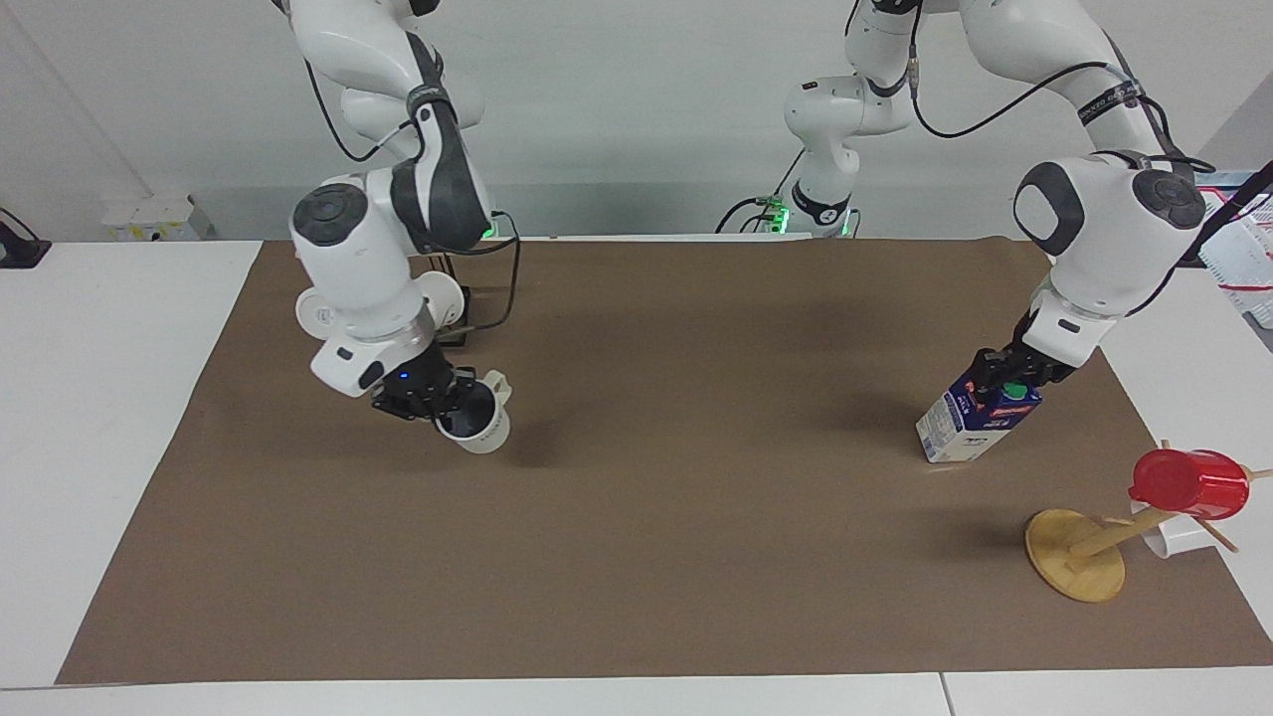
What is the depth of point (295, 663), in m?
0.782
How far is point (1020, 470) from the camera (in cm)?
96.4
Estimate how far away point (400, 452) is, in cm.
96.2
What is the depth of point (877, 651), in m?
0.802
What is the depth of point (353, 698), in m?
0.763
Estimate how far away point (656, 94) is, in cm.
166.2
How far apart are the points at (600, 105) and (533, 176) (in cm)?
31.2
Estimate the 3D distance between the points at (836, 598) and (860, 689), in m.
0.112
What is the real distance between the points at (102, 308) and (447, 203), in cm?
92.2
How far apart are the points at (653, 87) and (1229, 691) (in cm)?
161.2
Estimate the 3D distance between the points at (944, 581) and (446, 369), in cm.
73.7
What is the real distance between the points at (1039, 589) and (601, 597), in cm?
61.4
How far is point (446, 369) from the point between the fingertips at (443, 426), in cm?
12.3
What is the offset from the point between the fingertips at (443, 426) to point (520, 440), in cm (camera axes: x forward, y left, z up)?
15.1, -7.6, -3.9
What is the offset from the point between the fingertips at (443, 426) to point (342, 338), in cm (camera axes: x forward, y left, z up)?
-18.8, 4.5, 11.2
